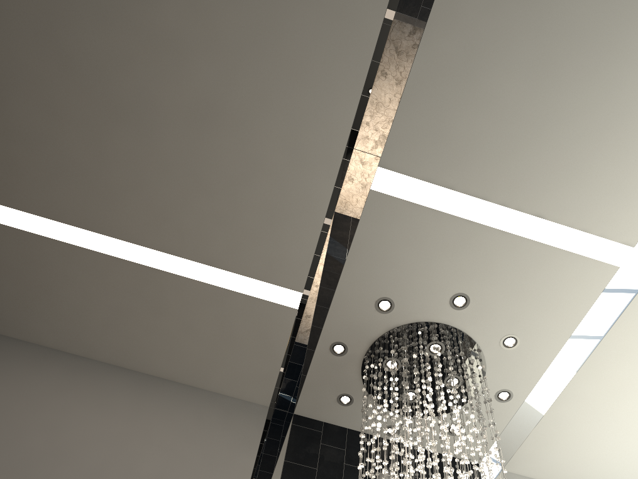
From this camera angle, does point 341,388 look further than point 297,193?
Yes

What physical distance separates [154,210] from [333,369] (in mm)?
2393

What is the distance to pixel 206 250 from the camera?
17.3 ft

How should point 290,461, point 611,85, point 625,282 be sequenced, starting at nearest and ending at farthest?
point 611,85 < point 625,282 < point 290,461

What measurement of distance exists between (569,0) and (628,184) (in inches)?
57.5

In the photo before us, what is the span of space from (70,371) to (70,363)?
12 centimetres

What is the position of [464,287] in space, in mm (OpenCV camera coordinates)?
(1366, 445, 5139)

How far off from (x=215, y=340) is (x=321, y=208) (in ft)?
6.19

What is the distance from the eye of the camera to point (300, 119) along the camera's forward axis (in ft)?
15.3

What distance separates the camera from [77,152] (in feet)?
16.4

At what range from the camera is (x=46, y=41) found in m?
4.63

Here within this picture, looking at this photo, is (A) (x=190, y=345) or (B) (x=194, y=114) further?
(A) (x=190, y=345)

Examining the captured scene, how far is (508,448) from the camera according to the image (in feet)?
19.6

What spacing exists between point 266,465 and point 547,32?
4413 mm

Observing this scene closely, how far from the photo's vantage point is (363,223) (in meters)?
4.98

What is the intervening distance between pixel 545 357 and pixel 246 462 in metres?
3.25

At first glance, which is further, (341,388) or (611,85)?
(341,388)

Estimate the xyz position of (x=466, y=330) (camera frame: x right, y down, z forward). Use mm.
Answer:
(1470, 885, 5336)

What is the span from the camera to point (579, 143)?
451 cm

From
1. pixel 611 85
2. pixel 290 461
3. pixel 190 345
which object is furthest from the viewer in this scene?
pixel 190 345

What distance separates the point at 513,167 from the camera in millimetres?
4640

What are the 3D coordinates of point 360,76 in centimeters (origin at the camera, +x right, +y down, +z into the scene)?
(31, -118, 449)

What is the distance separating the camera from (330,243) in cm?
509
